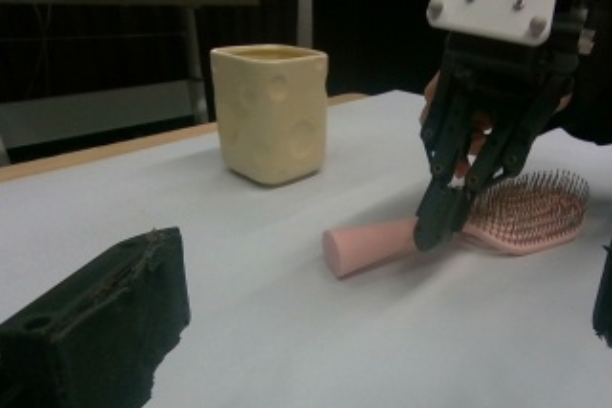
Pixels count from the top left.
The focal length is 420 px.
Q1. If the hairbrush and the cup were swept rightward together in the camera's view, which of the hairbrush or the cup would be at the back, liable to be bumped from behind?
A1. the cup

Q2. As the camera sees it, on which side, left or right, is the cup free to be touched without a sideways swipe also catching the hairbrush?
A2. left

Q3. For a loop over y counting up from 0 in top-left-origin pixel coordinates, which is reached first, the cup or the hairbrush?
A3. the cup

